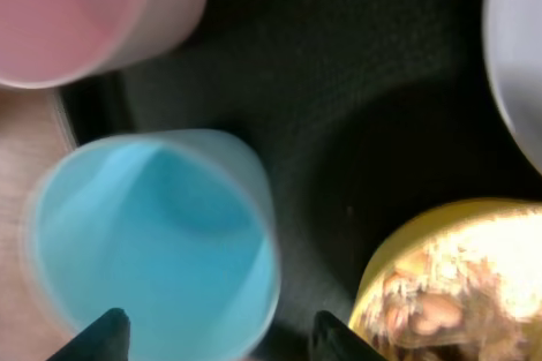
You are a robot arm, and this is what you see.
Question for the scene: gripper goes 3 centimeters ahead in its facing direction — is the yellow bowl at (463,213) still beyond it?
yes

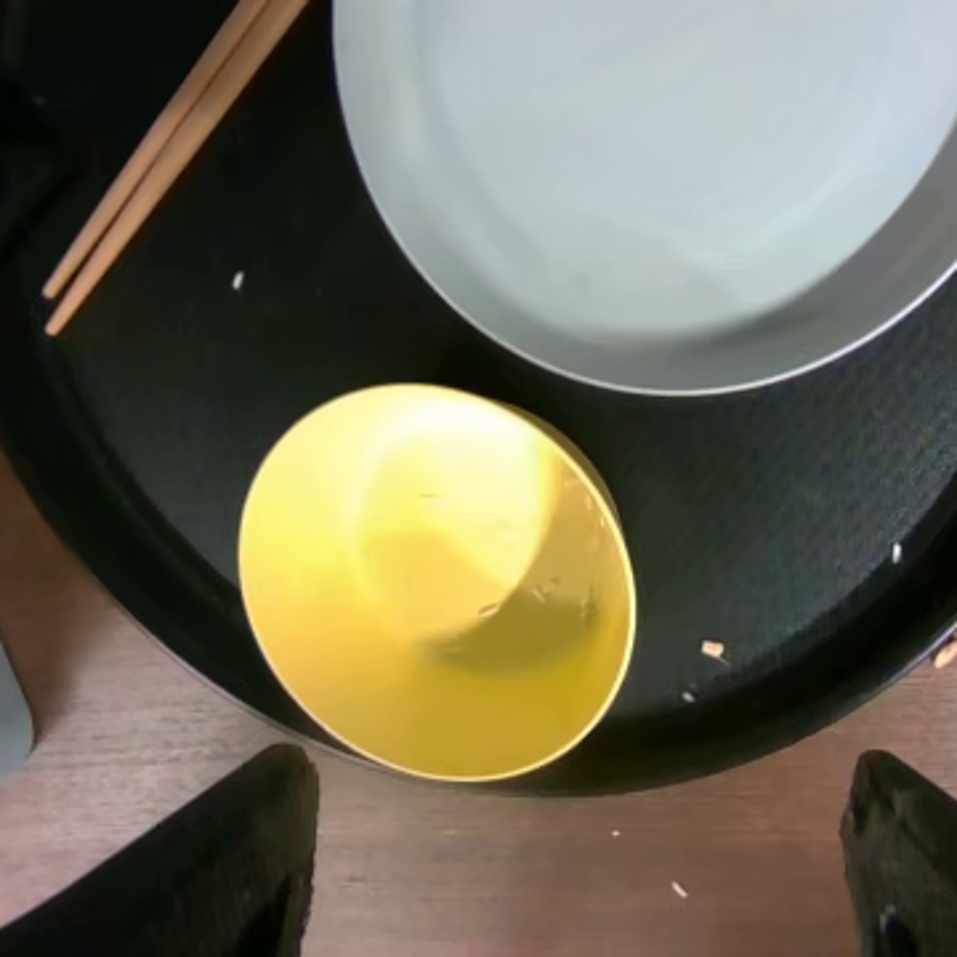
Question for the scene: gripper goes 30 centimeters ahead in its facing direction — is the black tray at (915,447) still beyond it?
no

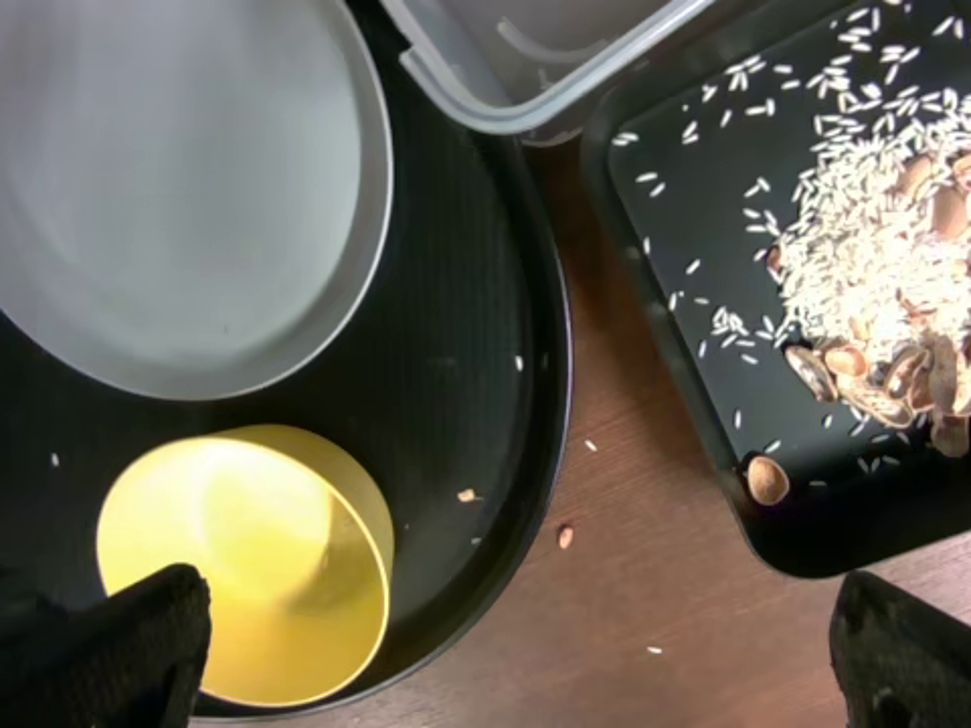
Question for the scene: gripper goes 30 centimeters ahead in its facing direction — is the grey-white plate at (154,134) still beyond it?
no

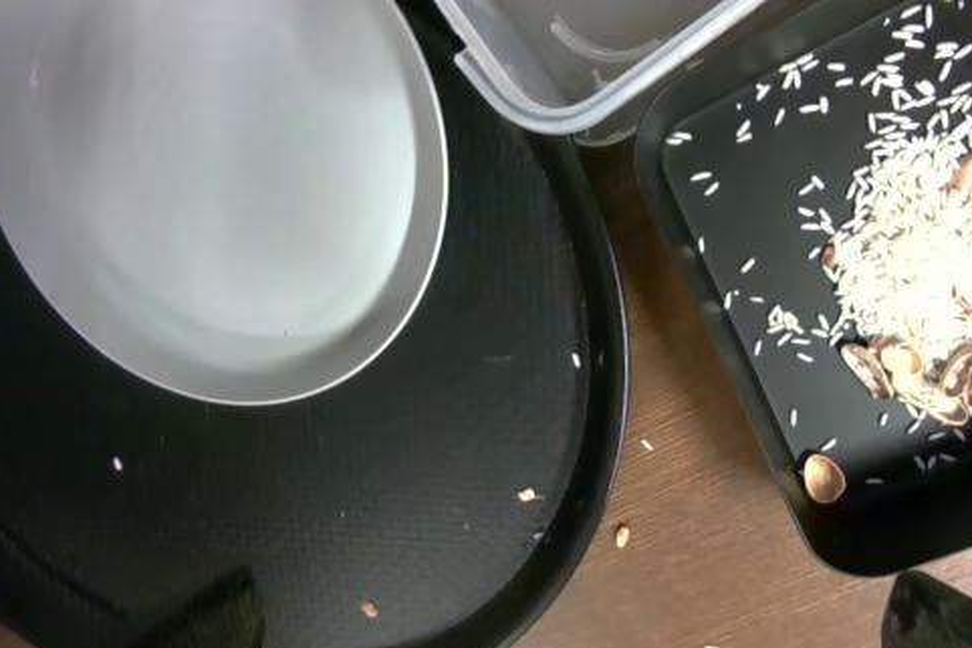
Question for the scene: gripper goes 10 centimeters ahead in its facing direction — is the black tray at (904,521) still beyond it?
yes

